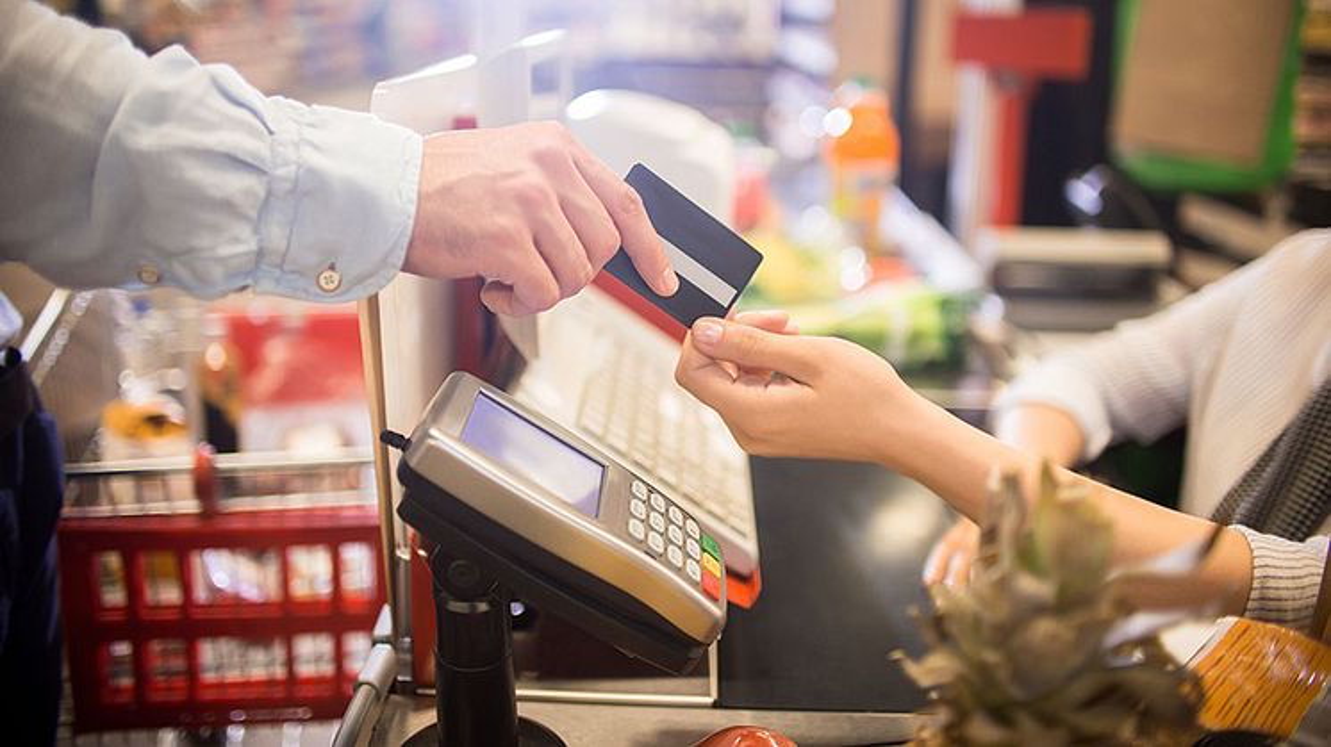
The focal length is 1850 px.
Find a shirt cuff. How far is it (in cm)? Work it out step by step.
Pixel: (336, 204)
Endpoints: (314, 300), (355, 113)
Size in the image = sqrt((355 - 314)^2 + (300 - 113)^2) = 191 px
Real size: about 10.6 cm
Distance from the camera = focal length * real size / size in the image = 1850 * 10.6 / 191 = 102.7 cm
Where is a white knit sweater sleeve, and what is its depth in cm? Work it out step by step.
Pixel: (1133, 369)
Endpoints: (994, 419), (1265, 262)
Size in the image = sqrt((1265 - 994)^2 + (419 - 262)^2) = 313 px
Real size: about 26.7 cm
Distance from the camera = focal length * real size / size in the image = 1850 * 26.7 / 313 = 157.8 cm
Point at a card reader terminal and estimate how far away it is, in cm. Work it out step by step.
Pixel: (562, 523)
Endpoints: (416, 426), (719, 633)
Size in the image = sqrt((719 - 416)^2 + (633 - 426)^2) = 367 px
Real size: about 19.1 cm
Distance from the camera = focal length * real size / size in the image = 1850 * 19.1 / 367 = 96.3 cm
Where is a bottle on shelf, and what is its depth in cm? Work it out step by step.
Pixel: (862, 159)
Endpoints: (859, 79), (869, 255)
Size in the image = sqrt((869 - 859)^2 + (255 - 79)^2) = 176 px
Real size: about 21.6 cm
Distance from the camera = focal length * real size / size in the image = 1850 * 21.6 / 176 = 227.0 cm
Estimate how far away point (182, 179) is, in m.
1.006
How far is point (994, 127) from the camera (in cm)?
234.2
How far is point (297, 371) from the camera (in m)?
1.812
